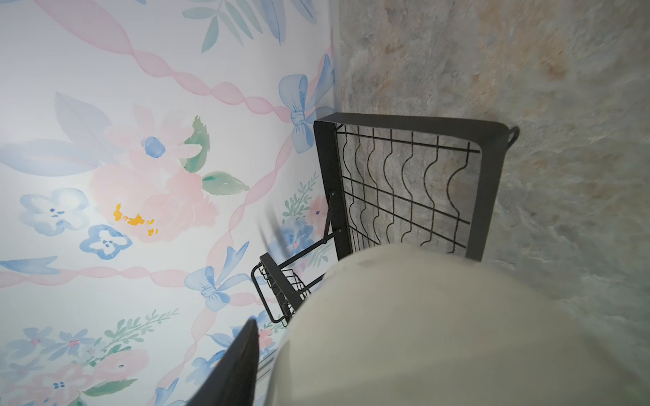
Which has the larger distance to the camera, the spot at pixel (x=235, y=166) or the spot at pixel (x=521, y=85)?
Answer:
The spot at pixel (x=235, y=166) sits farther back.
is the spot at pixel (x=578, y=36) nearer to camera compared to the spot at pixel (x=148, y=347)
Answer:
yes
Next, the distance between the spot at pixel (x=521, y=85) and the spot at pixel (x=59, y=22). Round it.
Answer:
That's roughly 49cm.
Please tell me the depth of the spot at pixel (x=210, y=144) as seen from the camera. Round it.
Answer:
The spot at pixel (x=210, y=144) sits about 39cm away.
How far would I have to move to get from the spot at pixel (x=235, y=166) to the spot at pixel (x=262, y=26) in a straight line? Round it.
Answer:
Best guess: 22cm.
